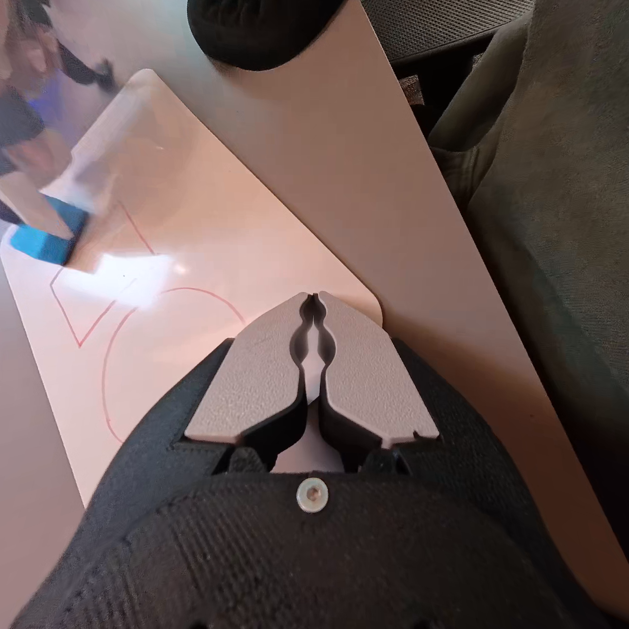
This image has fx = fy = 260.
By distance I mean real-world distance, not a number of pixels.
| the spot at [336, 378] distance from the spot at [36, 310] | 29 centimetres |
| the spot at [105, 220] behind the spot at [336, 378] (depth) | 14 centimetres |
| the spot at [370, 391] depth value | 8 centimetres |
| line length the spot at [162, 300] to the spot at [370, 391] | 17 centimetres |
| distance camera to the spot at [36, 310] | 23 centimetres |
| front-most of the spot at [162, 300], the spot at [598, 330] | The spot at [598, 330] |
